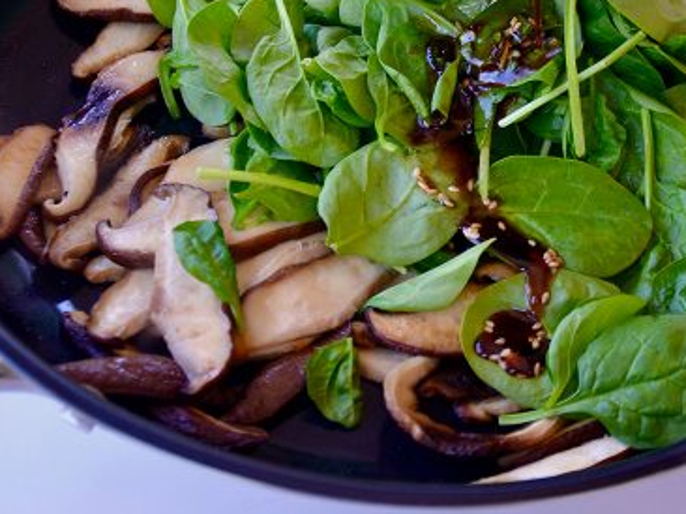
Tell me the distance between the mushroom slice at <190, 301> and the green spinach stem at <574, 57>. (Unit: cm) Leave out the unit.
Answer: 12.7
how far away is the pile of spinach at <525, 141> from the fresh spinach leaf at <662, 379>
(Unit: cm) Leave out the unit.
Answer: 9.6
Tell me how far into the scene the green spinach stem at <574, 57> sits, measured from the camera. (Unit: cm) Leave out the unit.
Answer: 48.7
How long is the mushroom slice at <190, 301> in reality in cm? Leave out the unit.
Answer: 5.5
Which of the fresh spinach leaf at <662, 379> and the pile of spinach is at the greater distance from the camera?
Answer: pile of spinach
